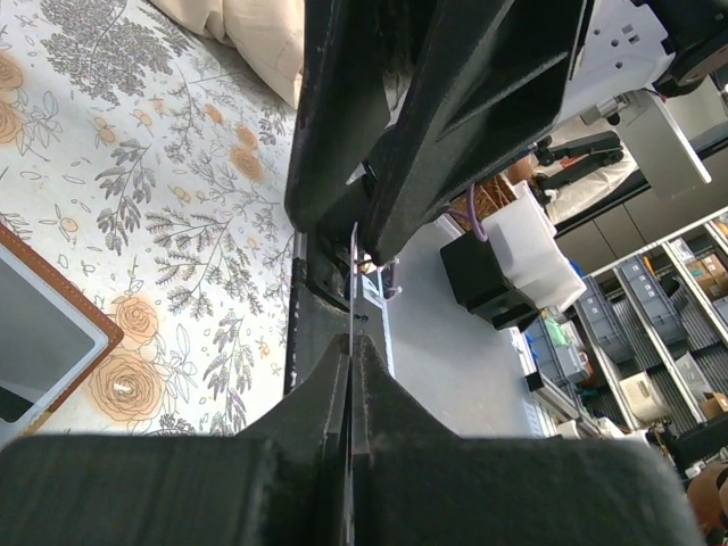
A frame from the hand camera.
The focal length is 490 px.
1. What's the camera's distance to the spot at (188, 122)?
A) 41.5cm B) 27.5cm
A) 41.5cm
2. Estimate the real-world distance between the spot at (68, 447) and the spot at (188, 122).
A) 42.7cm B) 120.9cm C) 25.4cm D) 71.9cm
A) 42.7cm
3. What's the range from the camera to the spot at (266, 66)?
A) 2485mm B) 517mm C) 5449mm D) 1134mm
B) 517mm
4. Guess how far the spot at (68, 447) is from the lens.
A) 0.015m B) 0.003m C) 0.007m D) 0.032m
D) 0.032m
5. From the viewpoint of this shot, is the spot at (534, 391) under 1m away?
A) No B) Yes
B) Yes
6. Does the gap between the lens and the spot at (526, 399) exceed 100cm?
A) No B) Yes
A) No
